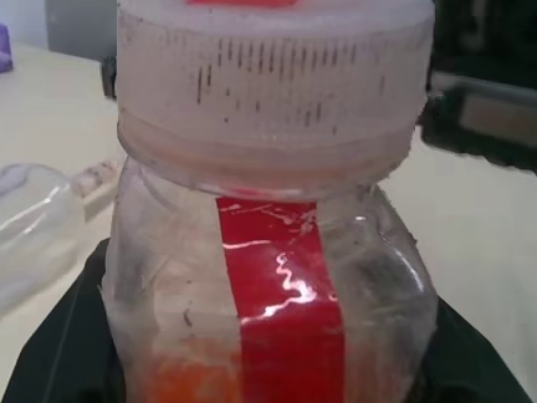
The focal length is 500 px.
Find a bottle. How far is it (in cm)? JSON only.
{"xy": [264, 345], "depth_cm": 5.6}
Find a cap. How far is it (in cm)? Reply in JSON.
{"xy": [300, 96], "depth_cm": 5.4}
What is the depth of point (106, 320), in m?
0.067
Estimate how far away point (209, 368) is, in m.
0.058
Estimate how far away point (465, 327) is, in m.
0.067
